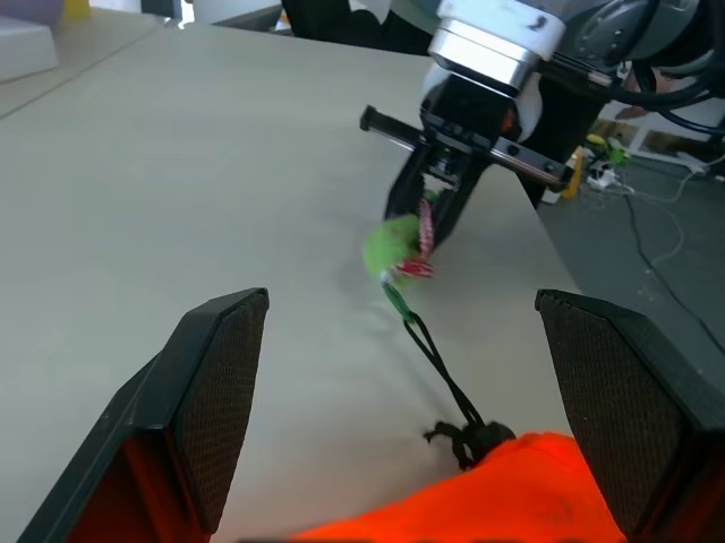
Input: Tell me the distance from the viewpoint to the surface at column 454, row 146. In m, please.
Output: 0.22
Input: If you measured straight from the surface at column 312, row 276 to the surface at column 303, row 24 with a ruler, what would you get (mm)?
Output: 813
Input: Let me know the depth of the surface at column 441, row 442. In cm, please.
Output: 17
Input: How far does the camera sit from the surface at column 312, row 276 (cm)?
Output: 23
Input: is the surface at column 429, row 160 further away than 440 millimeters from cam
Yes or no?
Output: no
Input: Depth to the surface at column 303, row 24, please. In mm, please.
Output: 871
